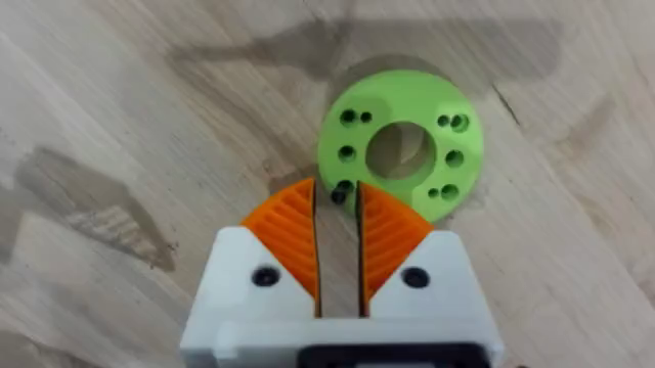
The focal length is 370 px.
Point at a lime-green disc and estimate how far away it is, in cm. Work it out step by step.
Location: (396, 96)
Endpoints: (326, 116), (481, 163)
Size in pixels = √((481 - 326)² + (163 - 116)²) = 162 px
Actual size ≈ 8.7 cm
Distance = focal length × actual size / size in pixels = 370 × 8.7 / 162 = 19.9 cm
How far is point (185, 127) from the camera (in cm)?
21.4
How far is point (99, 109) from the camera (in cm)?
21.0
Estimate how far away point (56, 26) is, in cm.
19.7
